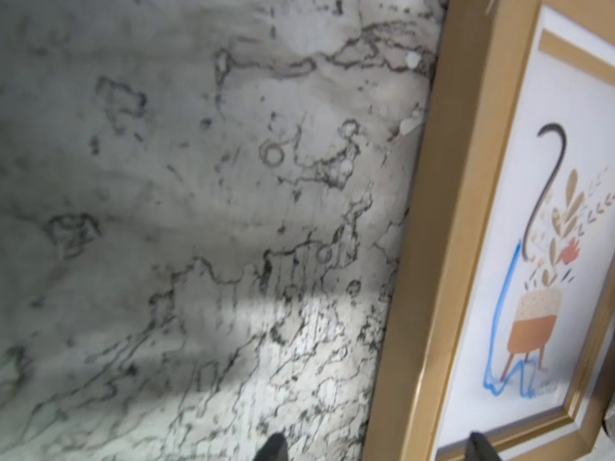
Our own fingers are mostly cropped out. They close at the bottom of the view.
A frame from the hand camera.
Query: In the direction the gripper is pointing, how far off is the blue scribble at (494, 323)? Use cm. No need to be exact.
Result: 5 cm
Query: Left/right offset of the blue scribble at (494, 323) with respect to the end effector? Use cm. No need to be exact.
Result: right: 5 cm
